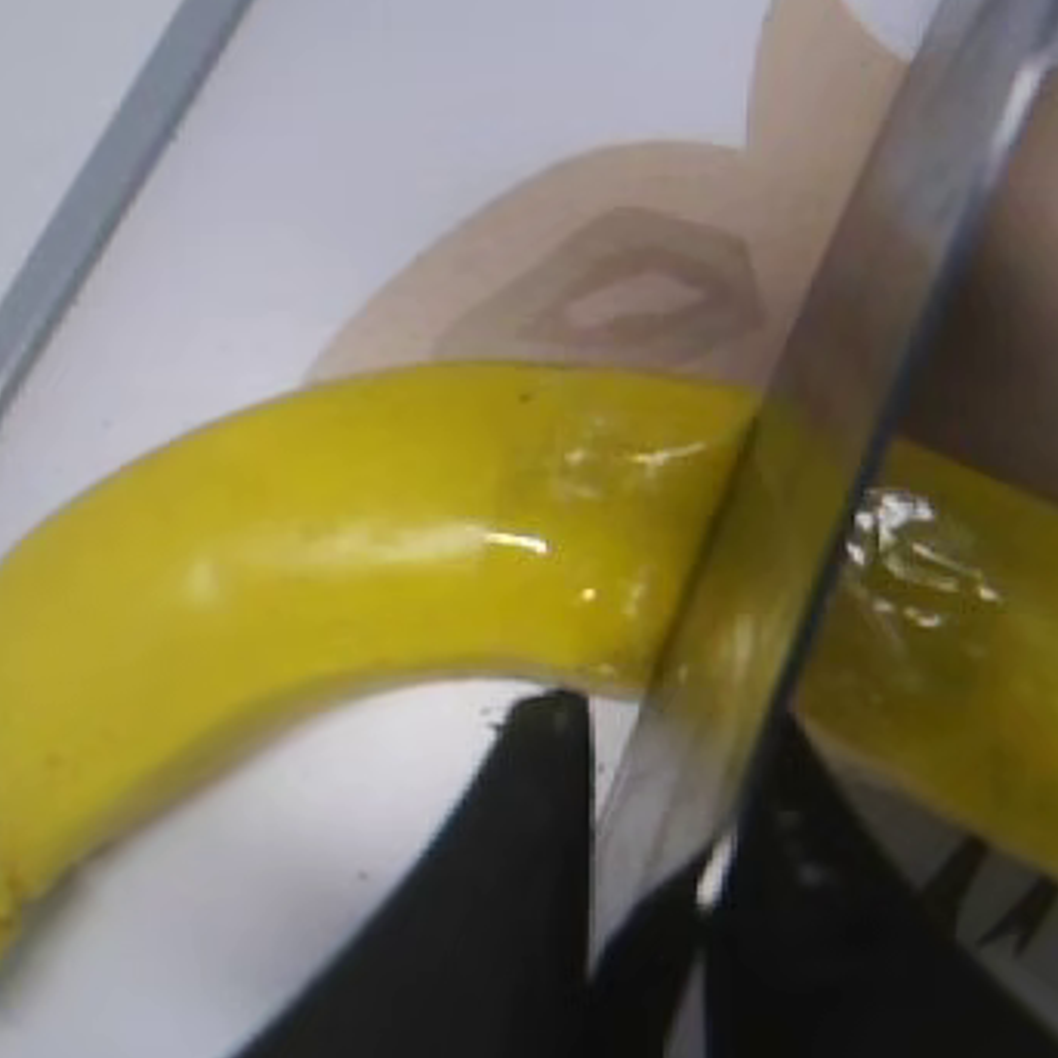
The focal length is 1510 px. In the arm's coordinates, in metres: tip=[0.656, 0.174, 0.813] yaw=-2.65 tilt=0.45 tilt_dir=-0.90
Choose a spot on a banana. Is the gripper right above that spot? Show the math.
Banana: pixel (306, 559)
Spot straight below the gripper: (677, 764)
Error right in the picture ≈ -0.033 m
Error up in the picture ≈ 0.022 m
Picture right, in the arm's axes = (cos(yaw), sin(yaw)) = (cos(-2.65), sin(-2.65)) = (-0.882, -0.472)
Picture up, in the arm's axes = (-sin(yaw), cos(yaw)) = (0.472, -0.882)
Move = error right × picture right + error up × picture up = -0.033 × (-0.882, -0.472) + 0.022 × (0.472, -0.882) = (0.039, -0.004) m
Goal = tip + move = (0.656, 0.174) + (0.039, -0.004) = (0.695, 0.170) m
Length of the move = √(0.039² + (-0.004)²) = 0.039 m
Lined up (within 0.02 m)? 0.039 ≥ 0.02, so no
